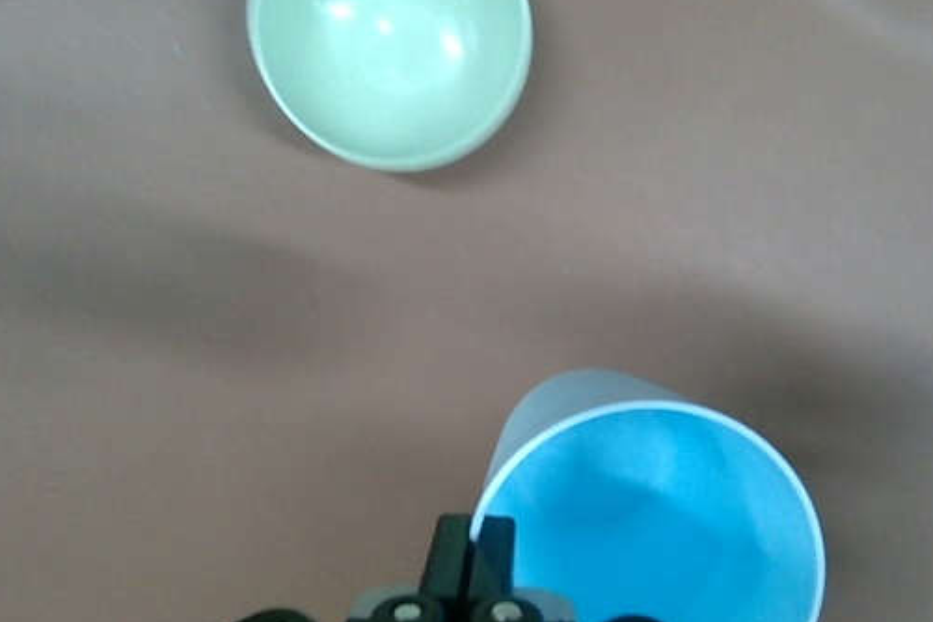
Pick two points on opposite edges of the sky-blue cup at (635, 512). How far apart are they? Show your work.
Actual size ≈ 7.2 cm
Opposite edges: (490, 470), (824, 568)
Size in the image = √((824 - 490)² + (568 - 470)²) = 348 px
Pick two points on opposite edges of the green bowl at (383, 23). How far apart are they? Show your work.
Actual size ≈ 13.5 cm
Opposite edges: (248, 23), (529, 23)
Size in the image = 529 - 248 = 281 px
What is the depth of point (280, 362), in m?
0.425
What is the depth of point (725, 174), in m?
0.444
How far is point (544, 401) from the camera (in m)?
0.178
